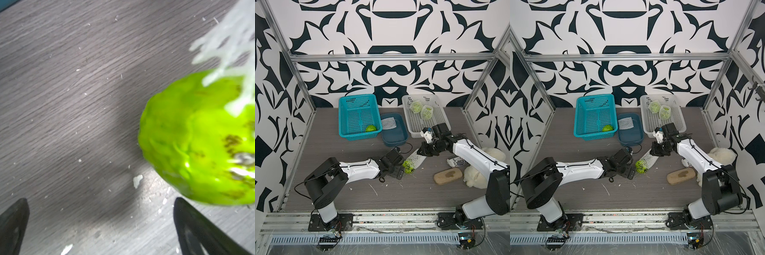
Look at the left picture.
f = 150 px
* **straight-line distance the spot at (194, 171) to the apple located at (203, 142):** 0.5 inches
* **sensor-to-apple located at (203, 142) distance:** 2.6 inches
* **the spot at (17, 233) depth from viewpoint:** 3.0 inches
* **the spot at (36, 31) to the spot at (158, 86) dist:** 4.2 inches
* **range delta the spot at (158, 86) minus the spot at (194, 171):** 2.5 inches
* **the spot at (36, 31) camera distance:** 4.1 inches
